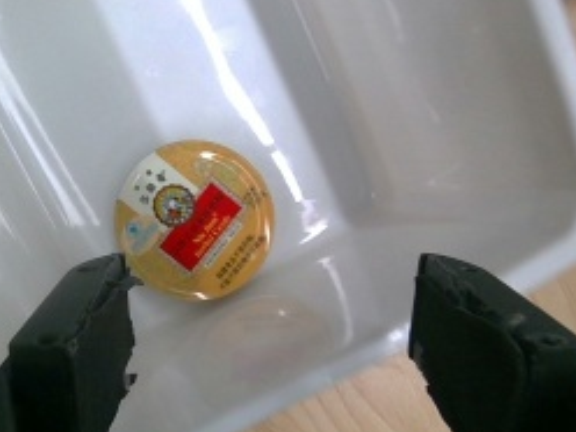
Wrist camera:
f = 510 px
Prompt: Hey, how wide's the round tin at pixel (193, 203)?
A. 7 centimetres B. 27 centimetres C. 14 centimetres D. 4 centimetres
Response: A

